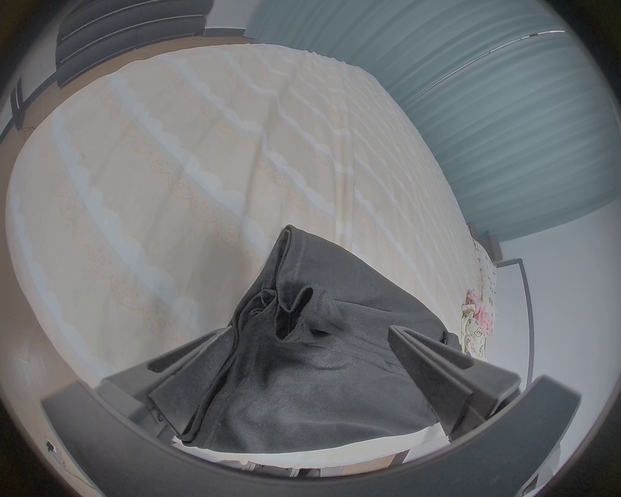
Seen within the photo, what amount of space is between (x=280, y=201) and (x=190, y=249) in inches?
3.39

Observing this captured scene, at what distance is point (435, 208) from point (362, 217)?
0.423m

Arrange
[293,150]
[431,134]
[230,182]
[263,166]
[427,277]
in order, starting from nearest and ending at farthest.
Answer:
[230,182] < [263,166] < [293,150] < [427,277] < [431,134]

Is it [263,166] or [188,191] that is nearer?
[188,191]

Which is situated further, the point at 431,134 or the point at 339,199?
the point at 431,134

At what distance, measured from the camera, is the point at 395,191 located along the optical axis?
0.291 m

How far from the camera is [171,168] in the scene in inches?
3.95

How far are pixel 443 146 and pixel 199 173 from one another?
1.663 m

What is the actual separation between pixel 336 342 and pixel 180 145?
217mm

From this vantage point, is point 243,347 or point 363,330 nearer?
point 243,347

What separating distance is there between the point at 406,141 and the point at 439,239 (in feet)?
1.202

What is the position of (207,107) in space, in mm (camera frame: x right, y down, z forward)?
(-107, -148, 126)

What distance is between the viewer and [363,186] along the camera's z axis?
23.1cm

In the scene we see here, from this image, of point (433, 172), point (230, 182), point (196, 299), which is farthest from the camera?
point (433, 172)

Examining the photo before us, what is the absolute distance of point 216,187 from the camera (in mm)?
119

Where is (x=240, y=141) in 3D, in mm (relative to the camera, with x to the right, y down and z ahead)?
(-67, -103, 139)

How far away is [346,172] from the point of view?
8.27 inches

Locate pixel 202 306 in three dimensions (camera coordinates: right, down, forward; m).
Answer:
(-0.070, 0.038, 0.095)

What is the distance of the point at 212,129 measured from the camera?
0.127 m

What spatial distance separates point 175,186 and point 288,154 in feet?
0.392

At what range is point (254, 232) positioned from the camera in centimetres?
12.9

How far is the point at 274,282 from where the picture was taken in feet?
0.403

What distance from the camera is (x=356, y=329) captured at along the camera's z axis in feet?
0.506
